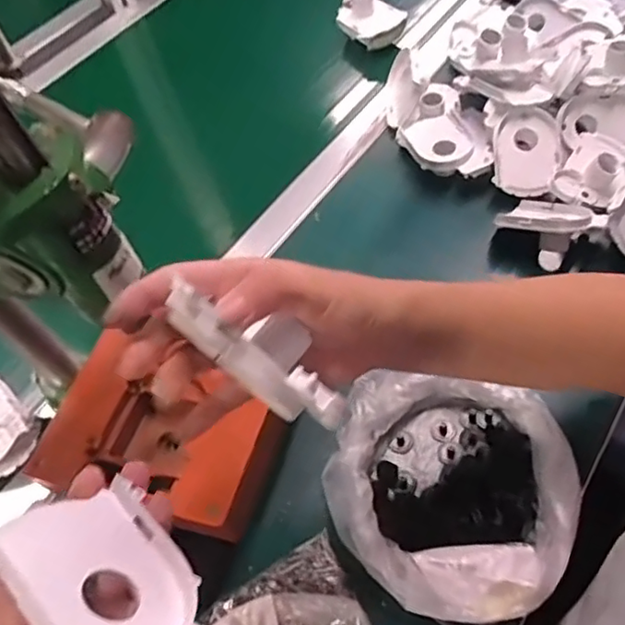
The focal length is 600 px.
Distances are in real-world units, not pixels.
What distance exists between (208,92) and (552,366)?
2.749 feet

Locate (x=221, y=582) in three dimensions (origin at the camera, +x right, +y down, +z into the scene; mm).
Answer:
(-63, 194, 429)

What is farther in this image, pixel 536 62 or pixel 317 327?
pixel 536 62

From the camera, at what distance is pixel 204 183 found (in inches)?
43.94

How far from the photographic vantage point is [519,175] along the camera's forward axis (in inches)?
22.44

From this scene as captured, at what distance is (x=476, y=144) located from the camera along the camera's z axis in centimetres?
60.5

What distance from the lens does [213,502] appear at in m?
0.40

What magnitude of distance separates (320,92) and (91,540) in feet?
3.06

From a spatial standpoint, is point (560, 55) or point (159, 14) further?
point (159, 14)

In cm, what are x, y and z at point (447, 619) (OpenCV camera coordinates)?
(8.6, 19.5, 36.1)

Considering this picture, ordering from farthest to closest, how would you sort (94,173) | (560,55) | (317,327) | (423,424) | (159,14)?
(159,14)
(560,55)
(423,424)
(94,173)
(317,327)

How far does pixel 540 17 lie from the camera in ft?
2.27

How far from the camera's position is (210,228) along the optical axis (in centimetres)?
116.1

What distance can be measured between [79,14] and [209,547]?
0.78 meters

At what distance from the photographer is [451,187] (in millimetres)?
607

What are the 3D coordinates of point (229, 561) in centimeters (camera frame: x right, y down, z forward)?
(-5.9, 18.2, 43.6)

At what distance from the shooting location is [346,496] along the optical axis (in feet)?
1.37

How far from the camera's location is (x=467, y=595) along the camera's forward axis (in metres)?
0.36

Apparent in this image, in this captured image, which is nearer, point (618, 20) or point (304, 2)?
point (618, 20)

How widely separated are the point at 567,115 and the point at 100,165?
1.525 feet

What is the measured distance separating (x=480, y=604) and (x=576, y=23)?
637mm

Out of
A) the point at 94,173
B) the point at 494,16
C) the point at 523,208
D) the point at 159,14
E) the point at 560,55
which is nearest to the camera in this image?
the point at 94,173

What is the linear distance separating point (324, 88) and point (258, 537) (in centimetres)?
82.4
